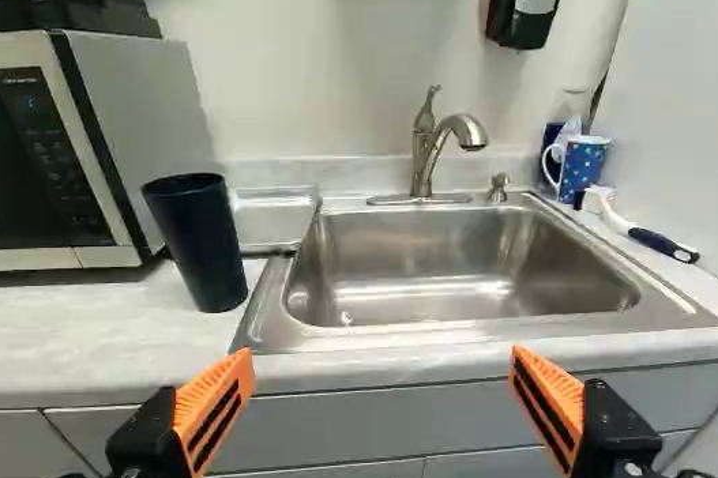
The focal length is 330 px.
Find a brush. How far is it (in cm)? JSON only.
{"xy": [646, 234], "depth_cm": 58.6}
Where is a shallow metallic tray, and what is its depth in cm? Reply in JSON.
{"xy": [274, 219], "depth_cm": 68.7}
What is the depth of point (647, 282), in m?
0.490
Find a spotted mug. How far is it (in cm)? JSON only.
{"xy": [582, 166], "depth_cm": 72.0}
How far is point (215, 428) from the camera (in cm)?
14.3
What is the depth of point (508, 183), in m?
0.865
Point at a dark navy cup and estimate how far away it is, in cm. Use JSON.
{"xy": [198, 243], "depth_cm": 38.3}
